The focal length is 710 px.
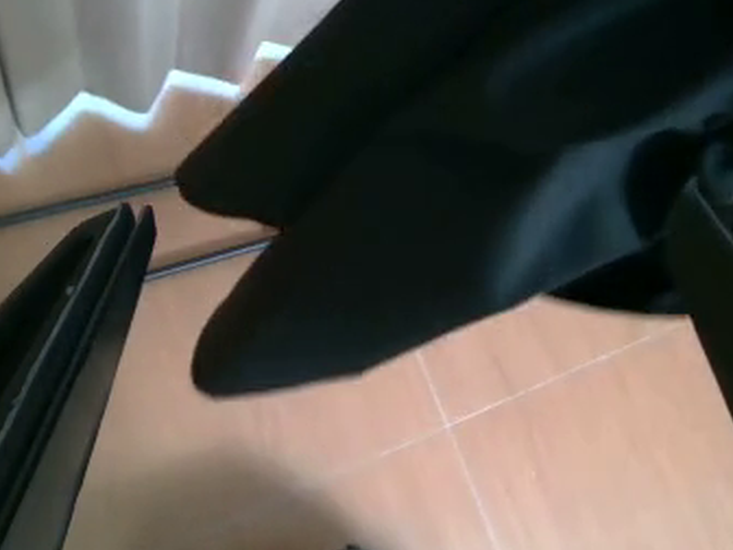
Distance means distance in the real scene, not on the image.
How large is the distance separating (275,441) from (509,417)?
1.526 feet

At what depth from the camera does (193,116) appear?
1.42m

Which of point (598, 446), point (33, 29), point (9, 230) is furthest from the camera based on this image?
point (598, 446)

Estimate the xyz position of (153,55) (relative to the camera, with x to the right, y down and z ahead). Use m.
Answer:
(-0.378, -0.392, 1.259)

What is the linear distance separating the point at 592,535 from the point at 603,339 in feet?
1.32

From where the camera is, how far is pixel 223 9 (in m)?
1.23

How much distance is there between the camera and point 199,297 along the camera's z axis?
130.7 cm

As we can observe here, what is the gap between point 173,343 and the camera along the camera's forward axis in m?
1.27

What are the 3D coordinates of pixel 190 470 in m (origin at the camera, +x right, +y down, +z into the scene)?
(-0.295, 0.329, 1.213)

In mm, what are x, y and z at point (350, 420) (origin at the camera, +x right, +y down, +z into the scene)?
(-29, 265, 1322)

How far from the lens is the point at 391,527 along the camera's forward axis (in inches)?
50.41

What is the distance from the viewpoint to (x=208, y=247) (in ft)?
4.39

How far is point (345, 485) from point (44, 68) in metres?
0.88

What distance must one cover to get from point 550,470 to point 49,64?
1.17 meters

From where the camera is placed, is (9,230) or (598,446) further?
(598,446)

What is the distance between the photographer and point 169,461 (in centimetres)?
120.7

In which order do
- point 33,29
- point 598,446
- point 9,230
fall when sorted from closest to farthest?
point 33,29, point 9,230, point 598,446

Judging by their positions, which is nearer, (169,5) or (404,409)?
(169,5)

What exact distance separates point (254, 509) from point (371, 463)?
225 millimetres

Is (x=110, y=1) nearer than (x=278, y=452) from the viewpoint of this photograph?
Yes

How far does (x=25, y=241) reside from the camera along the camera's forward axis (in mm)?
1244

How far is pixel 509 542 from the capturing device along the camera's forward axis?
4.388ft

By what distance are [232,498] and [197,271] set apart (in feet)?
1.34
